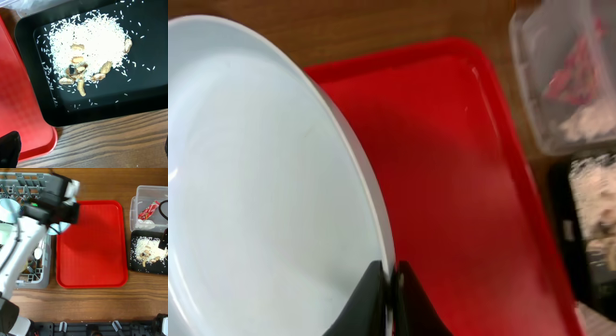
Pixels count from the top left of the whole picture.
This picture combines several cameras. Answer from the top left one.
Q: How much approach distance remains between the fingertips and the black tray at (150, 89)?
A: 167 millimeters.
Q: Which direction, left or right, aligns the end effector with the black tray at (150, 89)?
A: Right.
